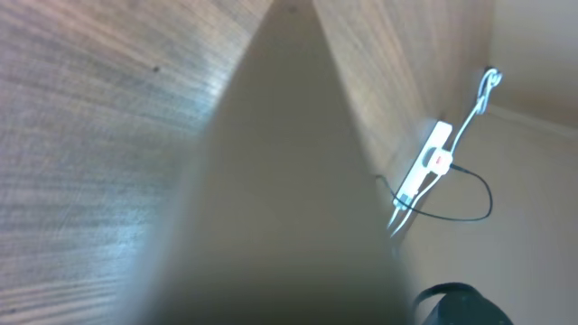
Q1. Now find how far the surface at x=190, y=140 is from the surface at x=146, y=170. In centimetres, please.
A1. Approx. 3.0 cm

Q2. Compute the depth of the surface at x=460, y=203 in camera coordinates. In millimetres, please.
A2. Approx. 869 mm

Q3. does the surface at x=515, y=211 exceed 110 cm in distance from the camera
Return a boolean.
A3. False

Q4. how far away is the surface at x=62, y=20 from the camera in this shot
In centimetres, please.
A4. Approx. 11.0 cm

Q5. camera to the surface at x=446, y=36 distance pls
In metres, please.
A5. Approx. 0.423 m

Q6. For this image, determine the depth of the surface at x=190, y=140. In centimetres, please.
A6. Approx. 17.7 cm

